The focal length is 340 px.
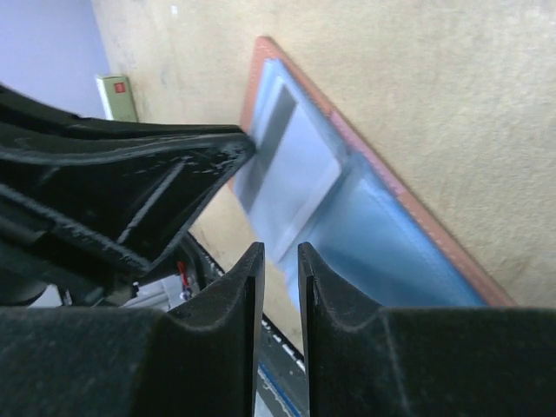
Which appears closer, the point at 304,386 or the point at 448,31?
the point at 448,31

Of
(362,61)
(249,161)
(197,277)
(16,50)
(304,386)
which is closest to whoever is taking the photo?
(362,61)

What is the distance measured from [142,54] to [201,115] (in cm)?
15.9

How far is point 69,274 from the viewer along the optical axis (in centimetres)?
14.4

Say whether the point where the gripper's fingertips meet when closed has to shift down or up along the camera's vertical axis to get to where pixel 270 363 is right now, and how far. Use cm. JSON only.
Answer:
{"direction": "down", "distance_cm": 11.1}

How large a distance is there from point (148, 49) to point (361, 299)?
1.134 ft

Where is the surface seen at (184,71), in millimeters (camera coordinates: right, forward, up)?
(-77, 264, 110)

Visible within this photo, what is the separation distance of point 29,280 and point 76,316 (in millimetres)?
152

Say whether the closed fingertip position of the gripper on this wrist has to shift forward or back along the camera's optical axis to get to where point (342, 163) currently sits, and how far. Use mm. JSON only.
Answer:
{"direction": "back", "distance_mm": 23}

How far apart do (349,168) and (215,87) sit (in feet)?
0.446

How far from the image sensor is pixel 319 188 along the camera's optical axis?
14.1 cm

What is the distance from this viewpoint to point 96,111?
0.616 meters

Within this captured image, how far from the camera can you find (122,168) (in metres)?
0.147

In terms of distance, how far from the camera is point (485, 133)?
87mm

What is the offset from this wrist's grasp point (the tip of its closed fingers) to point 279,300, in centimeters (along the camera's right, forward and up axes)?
(-0.2, 9.1, -4.5)

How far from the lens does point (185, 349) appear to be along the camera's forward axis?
0.046 m

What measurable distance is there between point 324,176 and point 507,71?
70 mm

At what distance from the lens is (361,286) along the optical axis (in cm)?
14.2

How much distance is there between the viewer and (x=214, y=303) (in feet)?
0.268

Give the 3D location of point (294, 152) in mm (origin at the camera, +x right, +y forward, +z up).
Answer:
(4, 149, 26)

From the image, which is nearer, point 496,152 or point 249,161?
point 496,152

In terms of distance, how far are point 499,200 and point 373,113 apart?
4.9 centimetres

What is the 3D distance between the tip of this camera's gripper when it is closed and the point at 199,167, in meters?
0.056

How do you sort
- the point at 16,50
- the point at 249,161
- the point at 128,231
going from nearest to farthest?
the point at 128,231, the point at 249,161, the point at 16,50

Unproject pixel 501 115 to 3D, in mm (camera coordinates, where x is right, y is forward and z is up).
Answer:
(53, 82, 24)

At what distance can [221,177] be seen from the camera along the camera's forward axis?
17.1cm

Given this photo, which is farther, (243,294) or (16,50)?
(16,50)
